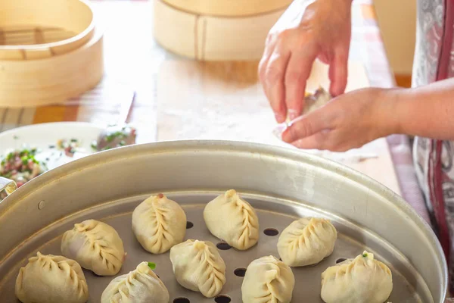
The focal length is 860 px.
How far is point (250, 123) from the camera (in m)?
1.448
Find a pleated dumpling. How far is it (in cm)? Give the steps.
Position in the image: (94, 247)
Edges: (66, 232), (122, 261)
Size in the image = √((122 - 66)² + (261 - 232)²) = 63 px
Real size ≈ 7.5 cm
Distance from the camera = focal length · real size / size in the image = 860 · 7.5 / 63 = 102.4 cm
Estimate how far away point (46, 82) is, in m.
1.401
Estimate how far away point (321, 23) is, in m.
1.218
